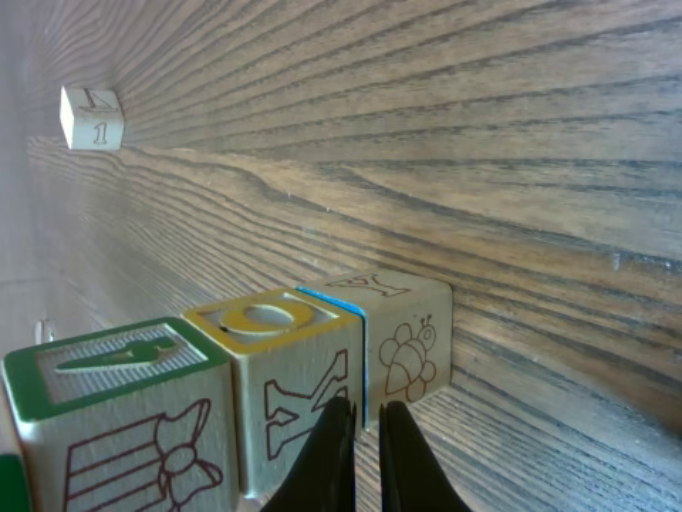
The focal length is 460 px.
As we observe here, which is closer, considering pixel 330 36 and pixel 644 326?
pixel 644 326

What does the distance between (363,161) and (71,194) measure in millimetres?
466

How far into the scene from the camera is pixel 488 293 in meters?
0.11

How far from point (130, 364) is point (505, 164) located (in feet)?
0.28

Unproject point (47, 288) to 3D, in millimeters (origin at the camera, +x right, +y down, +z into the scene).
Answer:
(-461, 50, 765)

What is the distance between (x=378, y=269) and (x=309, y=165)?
0.05 meters

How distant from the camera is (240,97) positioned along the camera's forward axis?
19.3 centimetres

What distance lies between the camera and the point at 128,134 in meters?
0.32

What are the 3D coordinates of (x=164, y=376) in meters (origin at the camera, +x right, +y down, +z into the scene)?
(-0.028, 0.019, 0.075)

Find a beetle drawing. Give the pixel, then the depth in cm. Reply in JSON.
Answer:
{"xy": [407, 334], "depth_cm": 10.8}

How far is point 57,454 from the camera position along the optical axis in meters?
0.07

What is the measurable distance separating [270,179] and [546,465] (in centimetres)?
13.5

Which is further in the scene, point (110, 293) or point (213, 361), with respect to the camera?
point (110, 293)

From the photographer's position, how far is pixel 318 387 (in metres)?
0.09

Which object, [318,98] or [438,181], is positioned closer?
[438,181]

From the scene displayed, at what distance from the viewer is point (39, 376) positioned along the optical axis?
0.08 m

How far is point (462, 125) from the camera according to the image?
0.359 feet

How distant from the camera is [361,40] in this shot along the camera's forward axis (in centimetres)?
13.3

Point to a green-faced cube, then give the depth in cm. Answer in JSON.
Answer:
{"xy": [117, 414], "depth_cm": 7.0}

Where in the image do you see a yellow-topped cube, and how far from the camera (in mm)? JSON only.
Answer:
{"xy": [279, 371], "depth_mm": 87}
